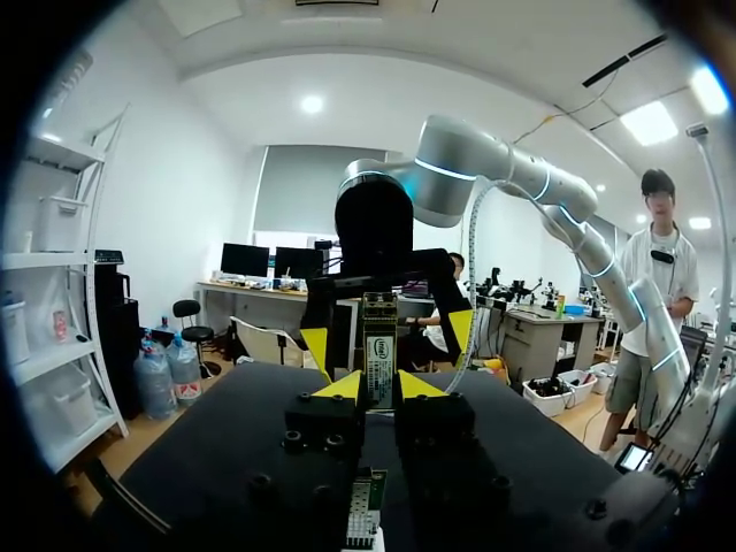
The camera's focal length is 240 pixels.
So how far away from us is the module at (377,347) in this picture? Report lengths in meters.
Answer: 0.113
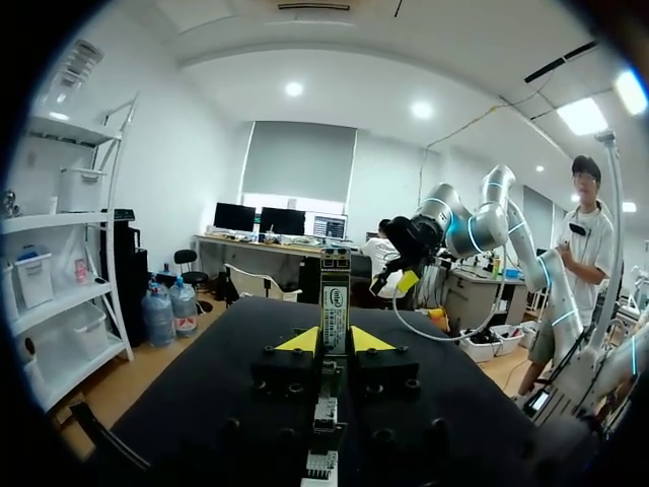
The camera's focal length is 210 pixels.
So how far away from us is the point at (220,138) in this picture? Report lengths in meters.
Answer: 2.482
